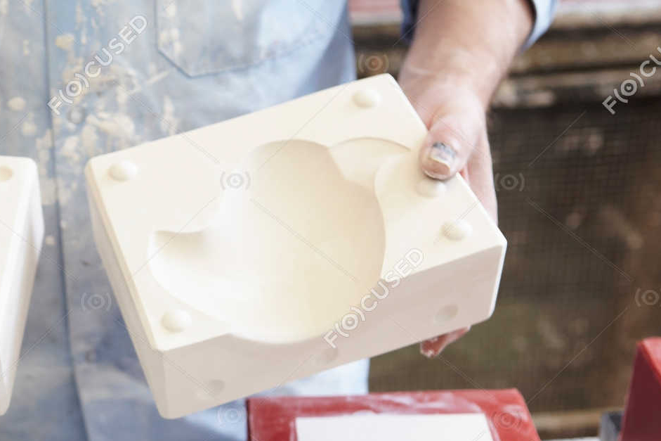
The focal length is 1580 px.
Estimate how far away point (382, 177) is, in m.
0.821
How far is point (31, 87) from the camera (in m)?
0.949
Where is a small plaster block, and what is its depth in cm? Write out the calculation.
Position in the image: (288, 243)
Edge pixels: (109, 273), (485, 213)
Size in pixels = √((485 − 109)² + (273 − 213)²) = 381 px
Real size ≈ 20.0 cm
Distance from the camera = focal length × real size / size in pixels = 1580 × 20.0 / 381 = 82.9 cm
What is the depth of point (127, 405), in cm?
104.1
